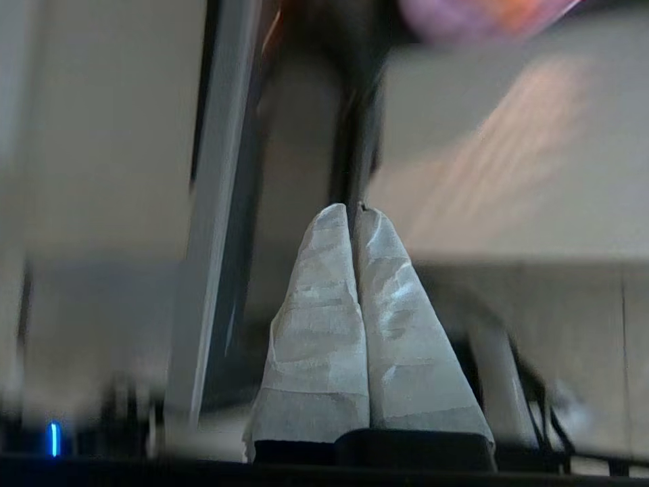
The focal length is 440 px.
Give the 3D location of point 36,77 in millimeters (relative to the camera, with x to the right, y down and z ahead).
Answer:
(-625, -360, 914)

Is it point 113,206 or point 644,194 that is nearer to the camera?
point 644,194

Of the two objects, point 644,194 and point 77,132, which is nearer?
point 644,194

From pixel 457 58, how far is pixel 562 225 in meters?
0.236

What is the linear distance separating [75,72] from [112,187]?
0.923ft

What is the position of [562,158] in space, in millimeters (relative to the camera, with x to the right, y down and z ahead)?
(258, -92, 484)

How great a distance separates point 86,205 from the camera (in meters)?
0.805

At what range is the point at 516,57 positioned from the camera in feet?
1.685

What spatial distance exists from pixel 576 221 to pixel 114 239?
703 millimetres

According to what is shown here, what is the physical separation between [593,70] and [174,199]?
0.590 m

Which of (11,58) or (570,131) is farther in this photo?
(11,58)

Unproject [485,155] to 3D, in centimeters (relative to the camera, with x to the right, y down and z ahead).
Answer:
(18.6, -10.2, 51.6)

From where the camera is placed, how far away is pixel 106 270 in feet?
2.511

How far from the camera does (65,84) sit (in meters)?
0.868

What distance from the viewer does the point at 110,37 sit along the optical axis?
2.684ft

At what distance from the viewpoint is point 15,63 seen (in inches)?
36.03

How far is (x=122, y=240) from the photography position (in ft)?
2.463

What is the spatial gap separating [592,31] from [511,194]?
0.195 metres

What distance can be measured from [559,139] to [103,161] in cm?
73.3

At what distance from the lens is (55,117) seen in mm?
873

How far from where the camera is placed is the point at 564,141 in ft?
1.593
